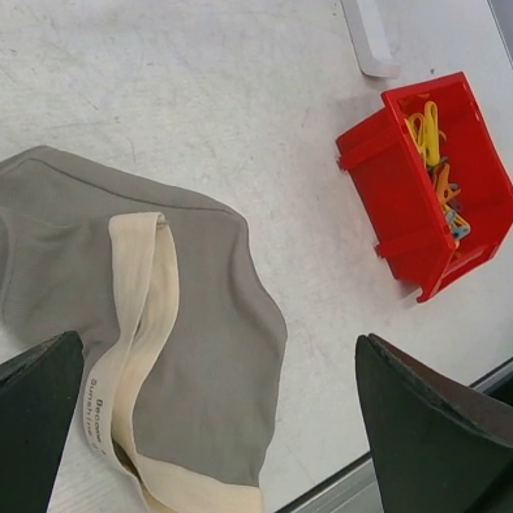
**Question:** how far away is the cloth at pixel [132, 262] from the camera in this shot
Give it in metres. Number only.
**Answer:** 0.313

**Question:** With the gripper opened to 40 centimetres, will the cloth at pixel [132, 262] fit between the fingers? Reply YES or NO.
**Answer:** YES

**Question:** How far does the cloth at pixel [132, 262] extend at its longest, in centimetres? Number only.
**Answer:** 26.2

